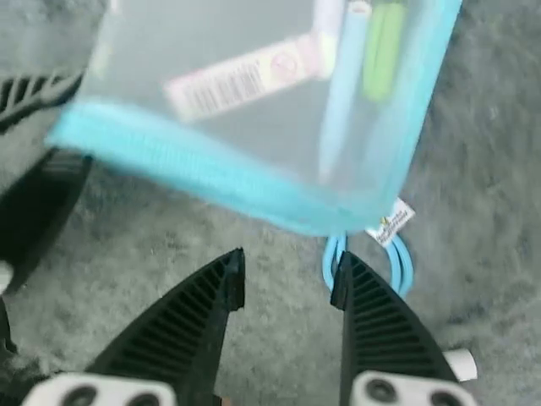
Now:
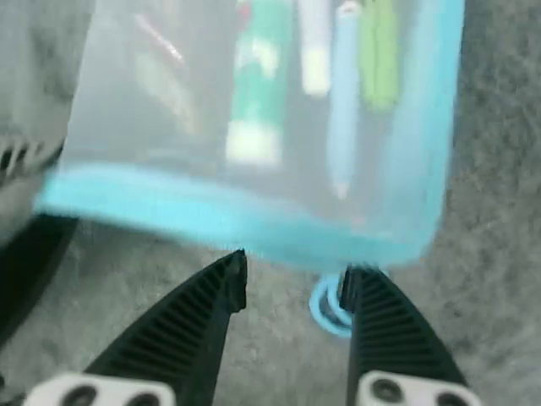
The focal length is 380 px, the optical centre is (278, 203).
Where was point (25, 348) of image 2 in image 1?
[36, 314]
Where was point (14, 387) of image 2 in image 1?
[26, 355]
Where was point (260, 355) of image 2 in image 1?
[271, 323]
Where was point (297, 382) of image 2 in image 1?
[308, 351]
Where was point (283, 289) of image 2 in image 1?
[295, 255]
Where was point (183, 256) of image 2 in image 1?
[193, 220]
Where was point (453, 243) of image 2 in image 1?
[470, 207]
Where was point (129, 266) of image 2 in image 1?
[140, 229]
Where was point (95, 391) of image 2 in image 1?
on the gripper
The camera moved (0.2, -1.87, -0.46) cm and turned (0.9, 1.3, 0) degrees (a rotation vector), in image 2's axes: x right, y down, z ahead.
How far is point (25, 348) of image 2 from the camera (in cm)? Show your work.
Same point in image 1: (36, 314)
Lens distortion: small
Without the rotation = (36, 314) rotated by (-0.9, -1.3, 0) degrees = (23, 322)
Disparity in y = 322 - 348 = -26 px
Pixels from centre = 322 - 203 = 119 px
Depth = (focal length × move down - pixels from centre × move ahead) / disparity = (380 × (-1.87) - 119 × (-0.46)) / (-26) = (-710.6 - (-54.74)) / (-26) = -655.86 / (-26) = 25.2 cm
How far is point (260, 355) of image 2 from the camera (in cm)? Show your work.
Same point in image 1: (271, 323)
Lens distortion: small
Without the rotation = (271, 323) rotated by (-0.9, -1.3, 0) degrees = (262, 330)
Disparity in y = 330 - 355 = -25 px
Pixels from centre = 330 - 203 = 127 px
Depth = (focal length × move down - pixels from centre × move ahead) / disparity = (380 × (-1.87) - 127 × (-0.46)) / (-25) = (-710.6 - (-58.42)) / (-25) = -652.18 / (-25) = 26.1 cm
